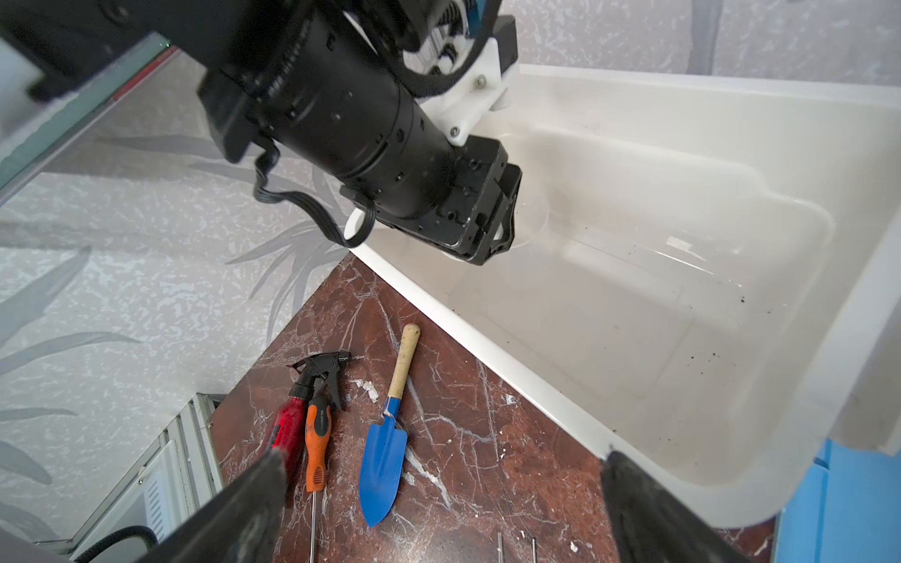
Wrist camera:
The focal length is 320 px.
Q: If the camera pans left, does the white bin located at (683, 308) leave the frame later or earlier than whatever is at the centre right now?
A: earlier
Q: If a crop mistakenly cut the part of the white bin located at (683, 308) out of the photo, which half was removed, right or left?
A: right
